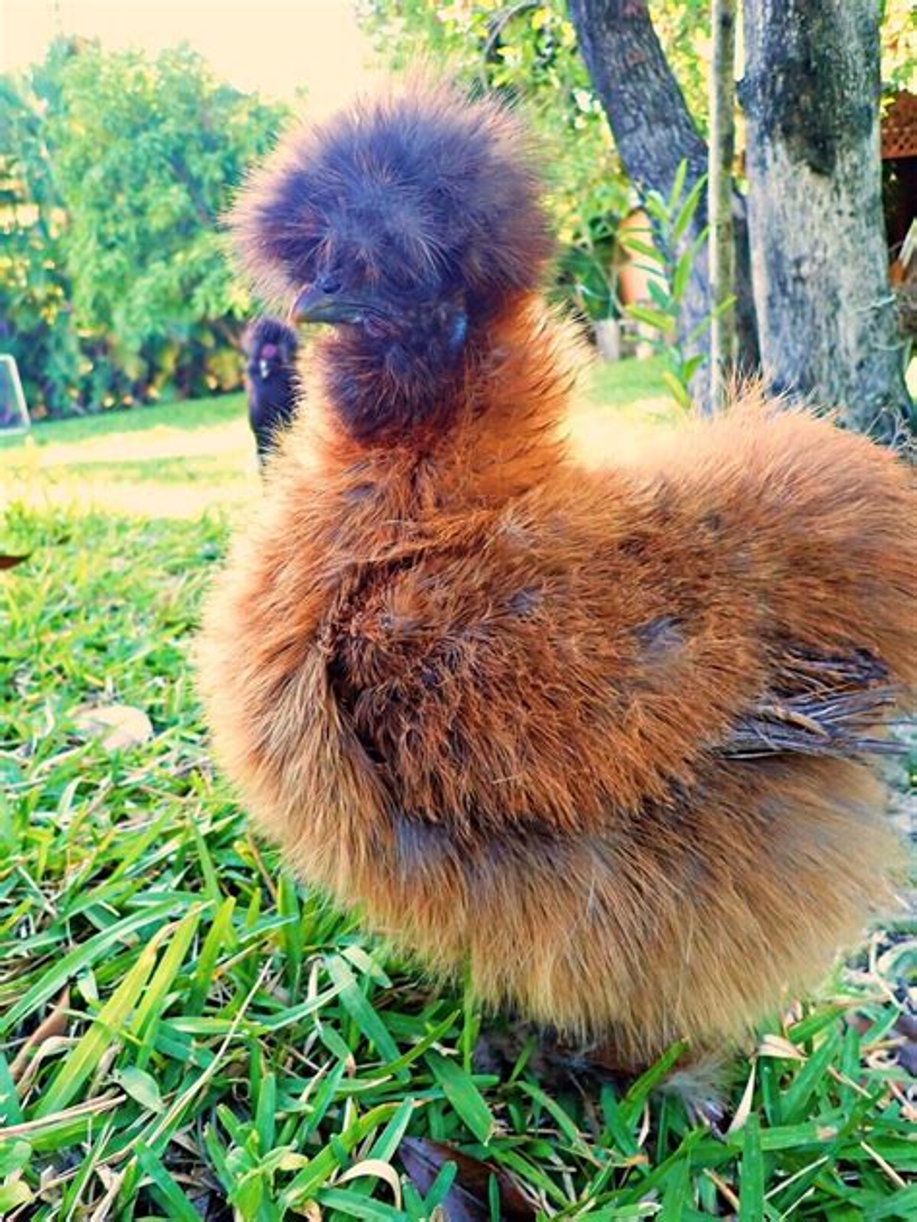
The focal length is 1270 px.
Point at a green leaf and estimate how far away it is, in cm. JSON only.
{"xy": [99, 1035], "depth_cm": 43.2}
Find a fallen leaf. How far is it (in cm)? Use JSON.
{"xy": [465, 1182], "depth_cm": 41.2}
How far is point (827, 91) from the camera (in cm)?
56.8
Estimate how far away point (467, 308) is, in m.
0.454
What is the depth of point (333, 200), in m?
0.438
